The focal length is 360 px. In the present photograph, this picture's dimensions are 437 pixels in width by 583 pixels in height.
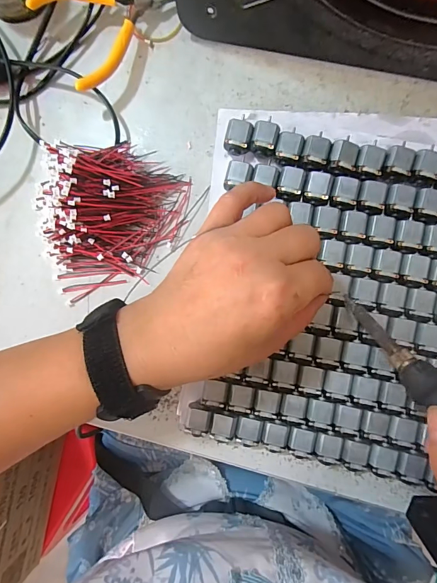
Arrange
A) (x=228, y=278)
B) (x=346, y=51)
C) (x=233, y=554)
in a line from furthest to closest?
(x=346, y=51)
(x=233, y=554)
(x=228, y=278)

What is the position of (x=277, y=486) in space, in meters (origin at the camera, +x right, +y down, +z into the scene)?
(0.061, 0.203, 0.378)

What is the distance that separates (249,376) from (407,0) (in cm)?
25.7

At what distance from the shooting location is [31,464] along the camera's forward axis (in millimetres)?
516

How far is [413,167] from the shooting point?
10.50 inches

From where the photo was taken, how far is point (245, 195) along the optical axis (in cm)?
21.8

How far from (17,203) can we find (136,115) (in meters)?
0.12

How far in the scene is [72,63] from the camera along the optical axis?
0.967ft

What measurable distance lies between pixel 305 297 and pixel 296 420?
12.1cm

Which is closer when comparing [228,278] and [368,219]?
[228,278]

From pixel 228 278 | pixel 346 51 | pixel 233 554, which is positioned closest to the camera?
pixel 228 278

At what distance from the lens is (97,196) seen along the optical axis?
0.27 meters

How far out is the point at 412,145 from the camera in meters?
0.28

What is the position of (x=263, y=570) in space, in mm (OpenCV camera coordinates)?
(25, 155, 201)

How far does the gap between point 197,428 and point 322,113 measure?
0.26m

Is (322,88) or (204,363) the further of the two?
(322,88)

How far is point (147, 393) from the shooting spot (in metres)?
0.20

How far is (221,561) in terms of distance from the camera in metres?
0.20

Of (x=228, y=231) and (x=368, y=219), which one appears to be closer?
(x=228, y=231)

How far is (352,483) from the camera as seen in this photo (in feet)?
0.93

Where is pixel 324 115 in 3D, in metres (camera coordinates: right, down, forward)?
(0.081, -0.134, 0.283)

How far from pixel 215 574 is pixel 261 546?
36 millimetres

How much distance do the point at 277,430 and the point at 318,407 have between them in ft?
0.11
